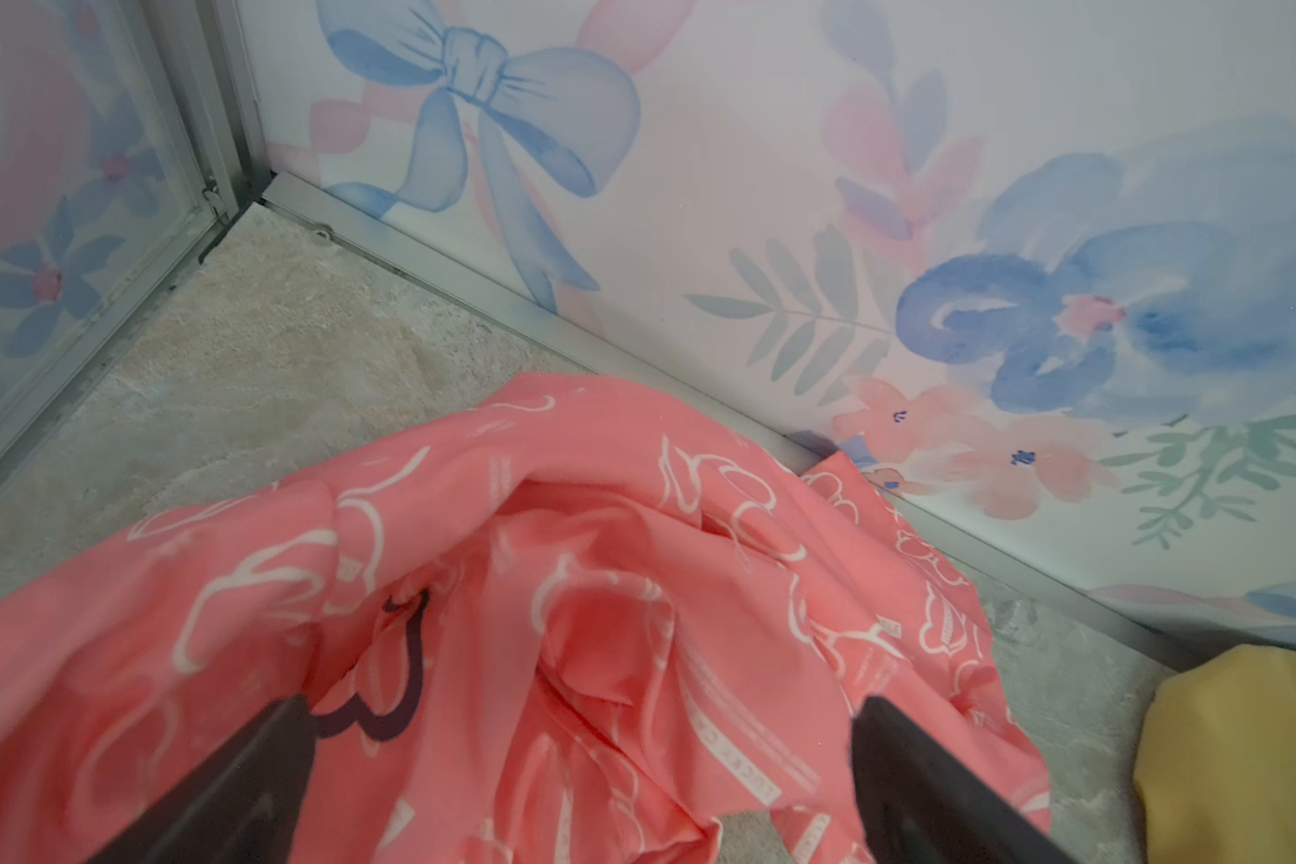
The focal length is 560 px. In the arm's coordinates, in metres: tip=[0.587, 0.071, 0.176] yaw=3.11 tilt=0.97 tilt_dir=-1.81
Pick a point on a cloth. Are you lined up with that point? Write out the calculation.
Cloth: pixel (539, 718)
Spot straight below the gripper: (524, 728)
Offset right in the image ≈ 0.016 m
Offset up in the image ≈ 0.002 m
Image right, in the arm's axes = (cos(yaw), sin(yaw)) = (cos(3.11), sin(3.11)) = (-1.000, 0.032)
Image up, in the arm's axes = (-sin(yaw), cos(yaw)) = (-0.032, -1.000)
Move = offset right × image right + offset up × image up = 0.016 × (-1.000, 0.032) + 0.002 × (-0.032, -1.000) = (-0.016, -0.001) m
Goal = tip + move = (0.587, 0.071) + (-0.016, -0.001) = (0.571, 0.070) m
Length of the move = √((-0.016)² + (-0.001)²) = 0.016 m
Lined up (within 0.02 m)? 0.016 < 0.02, so yes
